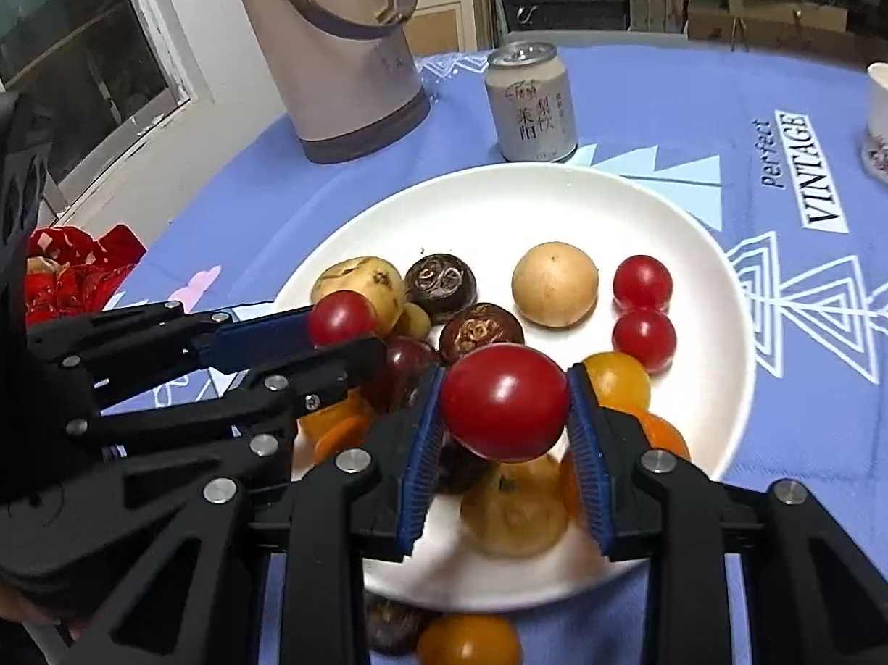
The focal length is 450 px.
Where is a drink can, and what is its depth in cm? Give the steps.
Position in the image: (530, 104)
Edges: (490, 107), (572, 95)
Apparent size = sqrt((572 - 490)^2 + (107 - 95)^2) = 83 px
True size ≈ 6.3 cm
Depth = focal length * true size / apparent size = 450 * 6.3 / 83 = 34.2 cm
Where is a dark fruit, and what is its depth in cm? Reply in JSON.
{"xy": [395, 624], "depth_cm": 12.8}
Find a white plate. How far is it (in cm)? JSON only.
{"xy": [714, 284], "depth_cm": 20.1}
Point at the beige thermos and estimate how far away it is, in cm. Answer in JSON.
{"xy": [322, 1], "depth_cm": 32.2}
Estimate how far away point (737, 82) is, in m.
0.400
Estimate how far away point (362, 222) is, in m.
0.285
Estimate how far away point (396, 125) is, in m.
0.438
